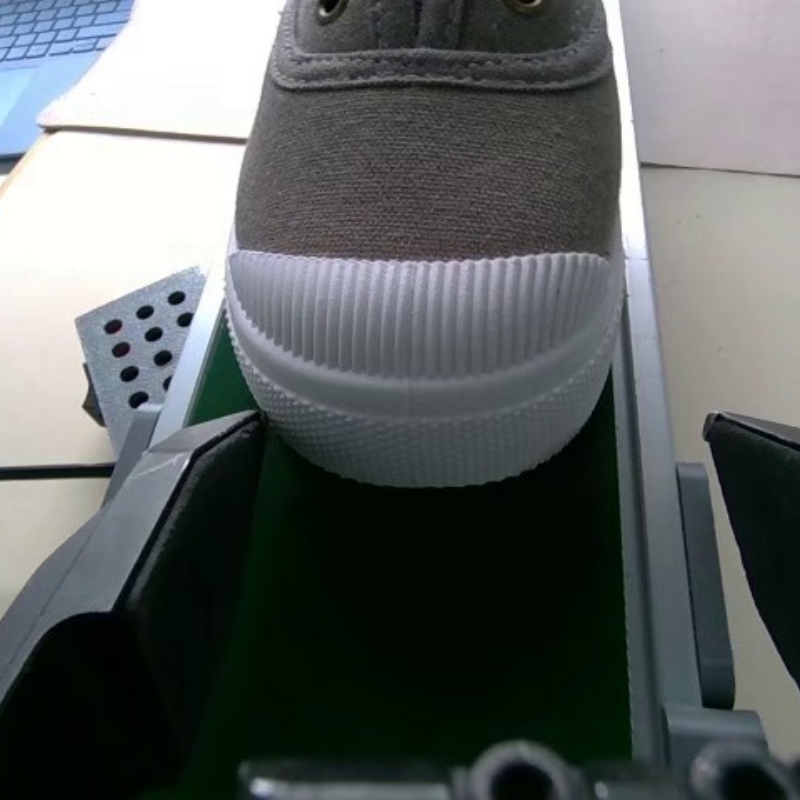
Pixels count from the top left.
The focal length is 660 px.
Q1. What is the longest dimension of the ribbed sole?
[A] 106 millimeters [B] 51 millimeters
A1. B

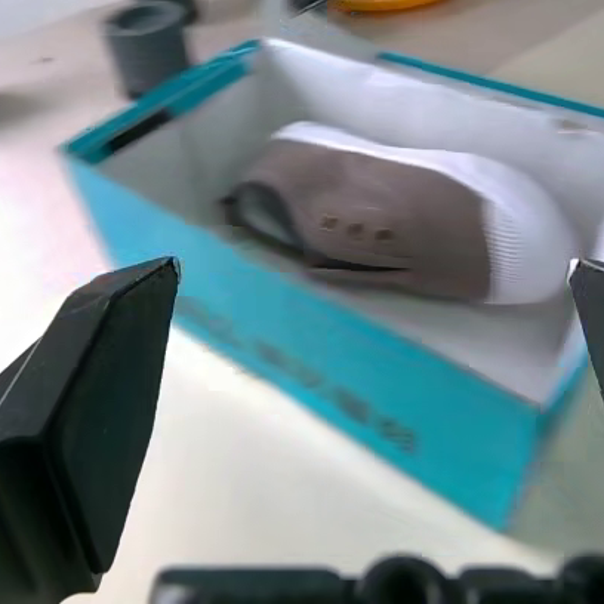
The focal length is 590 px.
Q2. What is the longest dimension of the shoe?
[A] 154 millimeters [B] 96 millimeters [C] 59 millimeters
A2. A

